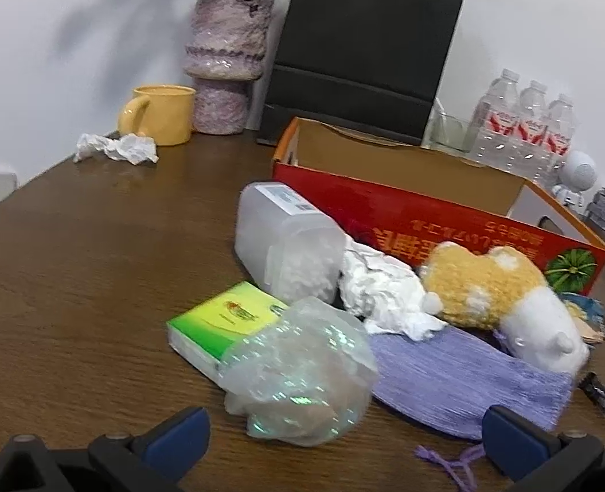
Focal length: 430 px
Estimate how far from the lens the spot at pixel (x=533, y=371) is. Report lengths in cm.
22.3 cm
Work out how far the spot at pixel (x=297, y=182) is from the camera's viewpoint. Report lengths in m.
0.336 m
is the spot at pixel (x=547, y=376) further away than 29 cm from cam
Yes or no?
no
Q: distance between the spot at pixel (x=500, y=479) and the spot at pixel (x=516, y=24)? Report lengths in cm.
77.9 cm
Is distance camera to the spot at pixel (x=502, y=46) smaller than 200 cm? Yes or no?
yes
